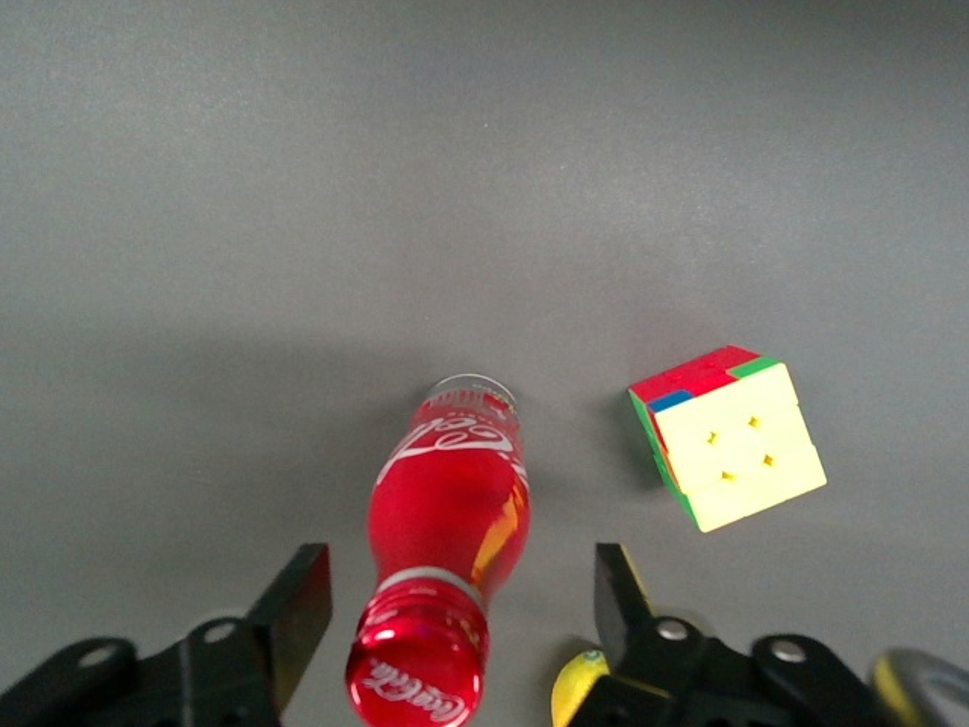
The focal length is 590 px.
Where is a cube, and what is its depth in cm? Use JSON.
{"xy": [735, 453], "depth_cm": 24.0}
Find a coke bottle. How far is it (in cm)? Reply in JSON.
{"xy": [448, 506], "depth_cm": 15.7}
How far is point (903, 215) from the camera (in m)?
0.277
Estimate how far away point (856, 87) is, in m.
0.267
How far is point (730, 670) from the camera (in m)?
0.098
